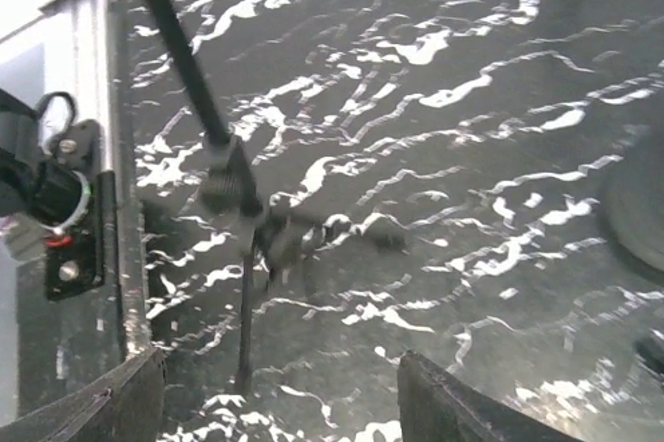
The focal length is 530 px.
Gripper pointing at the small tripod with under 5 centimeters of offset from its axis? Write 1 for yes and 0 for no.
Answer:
0
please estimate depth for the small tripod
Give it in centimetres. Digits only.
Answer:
30.3
